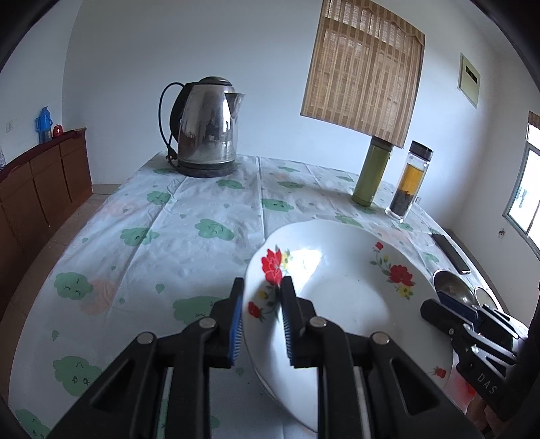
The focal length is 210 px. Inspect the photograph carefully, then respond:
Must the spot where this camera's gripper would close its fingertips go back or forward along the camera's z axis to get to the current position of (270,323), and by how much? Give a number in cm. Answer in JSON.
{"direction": "back", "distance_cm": 2.6}

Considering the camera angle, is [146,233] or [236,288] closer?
[236,288]

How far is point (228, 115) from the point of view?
1.395ft

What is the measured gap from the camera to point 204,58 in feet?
3.80

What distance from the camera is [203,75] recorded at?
1.25 meters

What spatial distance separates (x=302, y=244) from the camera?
16.1 centimetres

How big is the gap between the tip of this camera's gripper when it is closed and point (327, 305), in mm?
55

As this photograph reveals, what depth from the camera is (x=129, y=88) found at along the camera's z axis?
3.932 ft

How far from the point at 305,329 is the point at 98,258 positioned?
11.11 inches

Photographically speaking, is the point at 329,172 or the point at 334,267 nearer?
the point at 334,267

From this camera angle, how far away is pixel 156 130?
4.856 feet

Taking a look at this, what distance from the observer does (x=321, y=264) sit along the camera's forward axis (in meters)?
0.17

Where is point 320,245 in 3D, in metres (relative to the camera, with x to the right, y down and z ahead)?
(0.048, 0.012, 0.171)

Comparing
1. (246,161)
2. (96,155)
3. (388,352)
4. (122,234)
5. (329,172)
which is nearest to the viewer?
(388,352)

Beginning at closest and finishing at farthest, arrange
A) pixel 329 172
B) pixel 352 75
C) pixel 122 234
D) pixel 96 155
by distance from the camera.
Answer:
pixel 122 234 < pixel 329 172 < pixel 352 75 < pixel 96 155

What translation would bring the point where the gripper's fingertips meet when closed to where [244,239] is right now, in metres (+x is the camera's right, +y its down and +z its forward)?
(-0.028, -0.022, 0.176)

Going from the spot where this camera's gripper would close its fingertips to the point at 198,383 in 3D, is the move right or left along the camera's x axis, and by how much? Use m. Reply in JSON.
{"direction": "left", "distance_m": 0.019}

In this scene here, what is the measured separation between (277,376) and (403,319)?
12.6 cm

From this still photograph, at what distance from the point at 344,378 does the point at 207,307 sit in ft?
0.59

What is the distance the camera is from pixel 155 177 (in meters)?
0.44

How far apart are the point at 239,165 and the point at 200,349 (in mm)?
552

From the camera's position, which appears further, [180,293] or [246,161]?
[246,161]

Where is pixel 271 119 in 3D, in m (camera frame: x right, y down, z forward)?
(0.063, -0.920, 1.532)

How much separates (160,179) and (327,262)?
42.0cm

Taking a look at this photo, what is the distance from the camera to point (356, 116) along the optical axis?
1.54 metres

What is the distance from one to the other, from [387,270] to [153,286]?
9.70 inches

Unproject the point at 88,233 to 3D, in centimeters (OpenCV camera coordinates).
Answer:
(-28.3, 0.5, 24.4)
